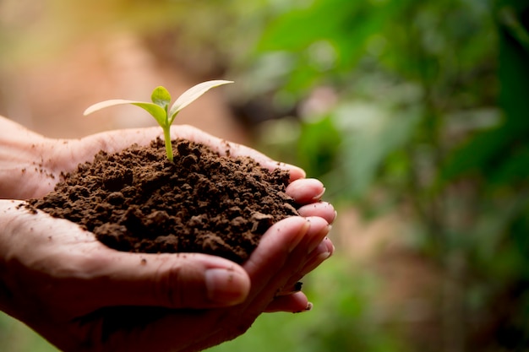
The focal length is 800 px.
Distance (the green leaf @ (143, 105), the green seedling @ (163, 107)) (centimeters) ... 1.7
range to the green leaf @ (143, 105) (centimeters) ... 34.8
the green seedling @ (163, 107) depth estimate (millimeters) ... 364
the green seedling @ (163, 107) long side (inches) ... 2.7
